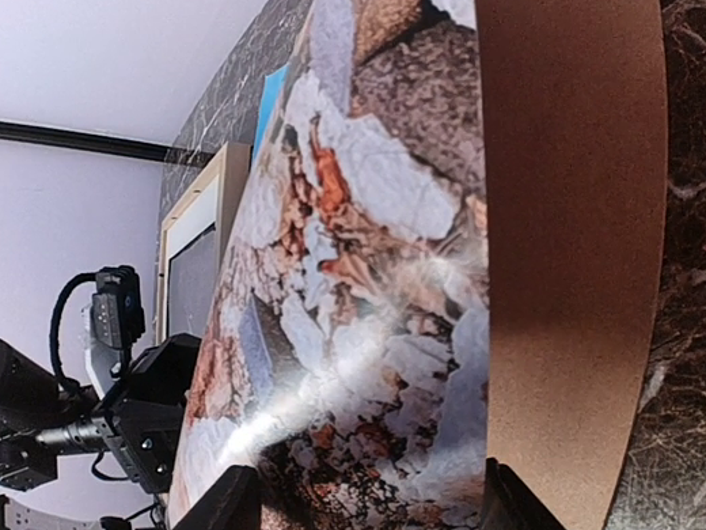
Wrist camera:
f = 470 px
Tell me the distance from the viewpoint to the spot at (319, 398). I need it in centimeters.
9.1 centimeters
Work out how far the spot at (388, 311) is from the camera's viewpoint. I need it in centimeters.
8.5 centimeters
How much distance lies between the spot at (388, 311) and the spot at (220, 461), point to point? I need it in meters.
0.063 meters
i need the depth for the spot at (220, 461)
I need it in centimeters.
10.9 centimeters
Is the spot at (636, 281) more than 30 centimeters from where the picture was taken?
No
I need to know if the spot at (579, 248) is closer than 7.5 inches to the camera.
Yes
